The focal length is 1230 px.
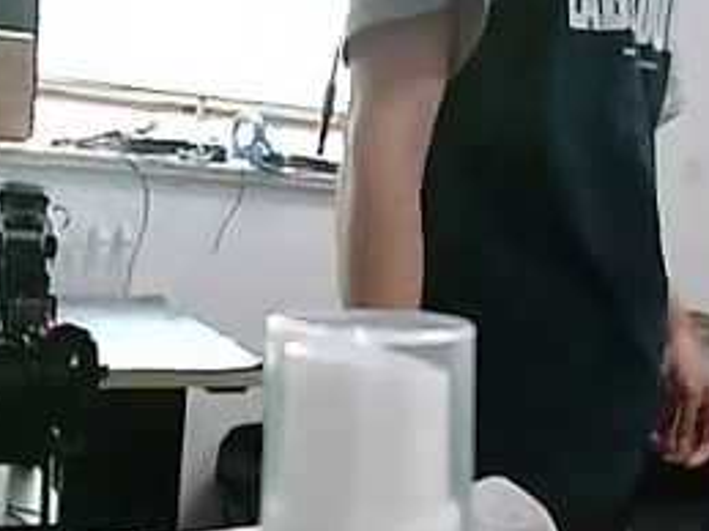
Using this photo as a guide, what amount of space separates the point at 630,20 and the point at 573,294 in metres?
0.20

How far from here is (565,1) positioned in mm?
866

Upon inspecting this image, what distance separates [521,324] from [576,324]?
0.144 ft

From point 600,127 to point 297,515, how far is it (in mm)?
807

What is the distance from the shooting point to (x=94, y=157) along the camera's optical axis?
203.7 centimetres

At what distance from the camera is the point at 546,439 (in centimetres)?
91.6

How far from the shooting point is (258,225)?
217.5 centimetres

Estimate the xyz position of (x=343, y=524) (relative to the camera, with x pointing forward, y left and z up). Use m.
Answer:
(0.109, 0.001, -0.023)

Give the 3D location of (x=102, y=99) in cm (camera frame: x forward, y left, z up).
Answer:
(205.6, 40.9, 26.7)

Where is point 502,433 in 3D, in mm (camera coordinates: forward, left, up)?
(904, -110, -125)

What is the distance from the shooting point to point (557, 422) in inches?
36.06

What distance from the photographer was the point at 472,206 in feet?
2.87

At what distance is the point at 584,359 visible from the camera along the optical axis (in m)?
0.91

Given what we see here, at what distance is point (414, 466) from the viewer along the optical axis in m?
0.11

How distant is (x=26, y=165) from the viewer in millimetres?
1993
